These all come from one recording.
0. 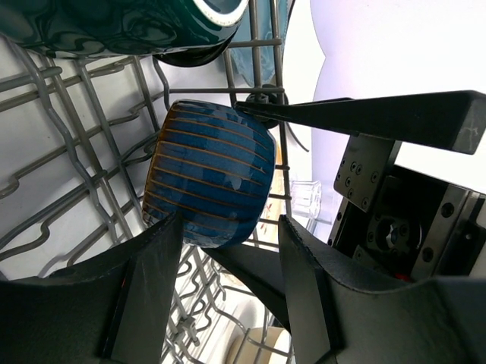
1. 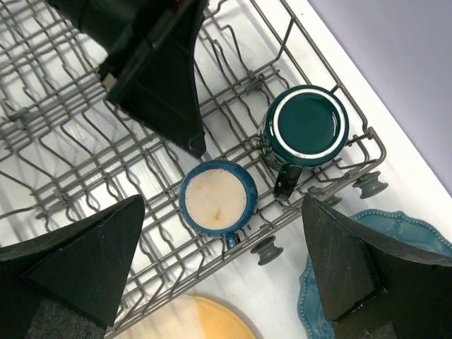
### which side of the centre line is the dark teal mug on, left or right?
right

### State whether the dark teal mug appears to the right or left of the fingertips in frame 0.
left

